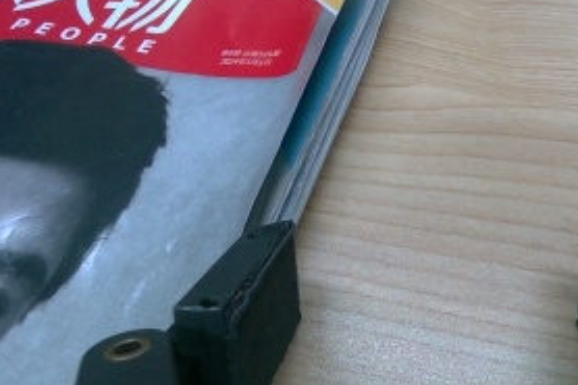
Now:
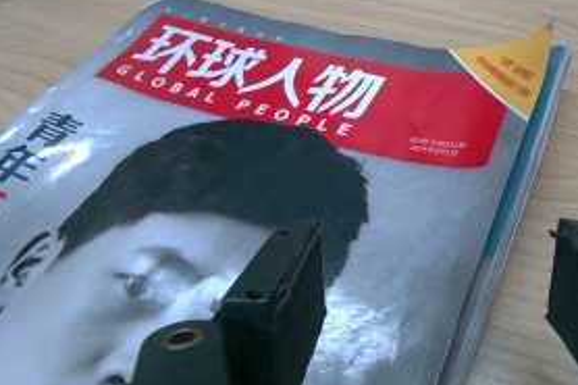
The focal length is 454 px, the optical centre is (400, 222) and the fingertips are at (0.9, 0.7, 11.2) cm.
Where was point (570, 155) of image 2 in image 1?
[404, 62]
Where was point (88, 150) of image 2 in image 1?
out of view
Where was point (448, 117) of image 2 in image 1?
[265, 26]
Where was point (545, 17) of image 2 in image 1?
out of view
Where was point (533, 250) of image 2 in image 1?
[356, 164]
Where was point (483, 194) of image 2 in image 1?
[288, 101]
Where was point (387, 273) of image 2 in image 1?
[182, 199]
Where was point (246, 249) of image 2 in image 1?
[12, 189]
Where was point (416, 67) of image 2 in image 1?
out of view
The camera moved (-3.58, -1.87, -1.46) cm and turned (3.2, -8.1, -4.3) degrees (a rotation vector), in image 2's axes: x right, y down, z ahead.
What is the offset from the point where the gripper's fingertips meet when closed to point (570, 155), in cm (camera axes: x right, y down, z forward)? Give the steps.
Same point in image 1: (404, 62)
Lens distortion: small
Corrected for the turn = (404, 62) rotated by (-3.2, 8.1, 4.3) degrees = (479, 91)
Parallax in x = 479 - 570 = -91 px
Pixels from centre = 479 - 400 = 79 px
Depth = (focal length * move right - pixels from centre * move ahead) / parallax = (454 * (-3.58) - 79 * (-1.46)) / (-91) = (-1625.32 - (-115.34)) / (-91) = -1509.98 / (-91) = 16.6 cm
Right of the camera = (x - centre x) * depth / focal length = (570 - 400) * 16.6 / 454 = 6.2 cm
Down from the camera = (y - centre y) * depth / focal length = (155 - 222) * 16.6 / 454 = -2.4 cm
Offset = (right, down, depth) - fingertips = (6.2, -2.4, 16.6) - (0.9, 0.7, 11.2) = (5.3, -3.1, 5.4) cm
Between the fingers? no
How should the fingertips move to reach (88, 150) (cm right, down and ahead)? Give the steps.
Same point in image 1: out of view, so can't triangulate
Depth by eye: about 18.2 cm
Right of the camera: about -12.7 cm
Down from the camera: about -2.9 cm
Offset = (right, down, depth) - fingertips = (-12.7, -2.9, 18.2) - (0.9, 0.7, 11.2) = (-13.6, -3.6, 7.0) cm
Between the fingers? no
